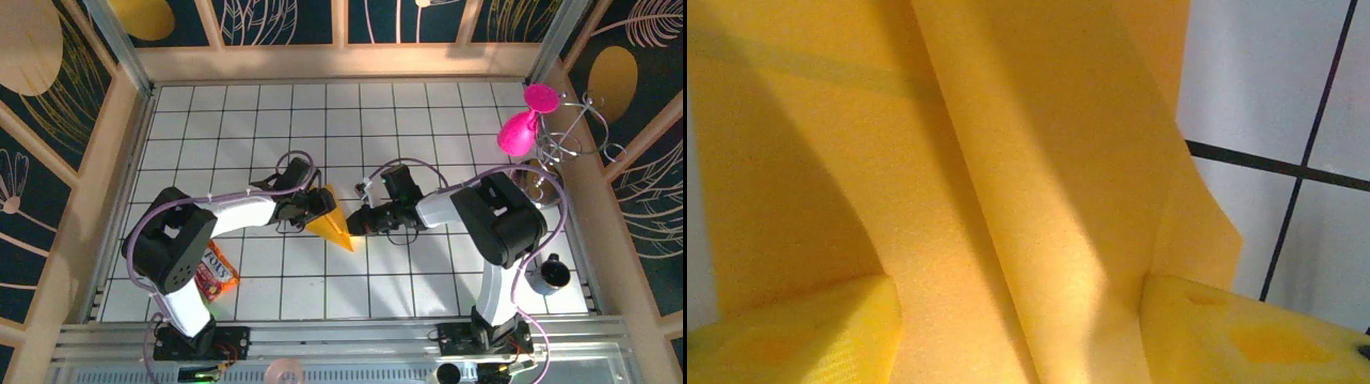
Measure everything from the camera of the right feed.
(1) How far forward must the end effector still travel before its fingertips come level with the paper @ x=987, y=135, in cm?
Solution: 0.9 cm
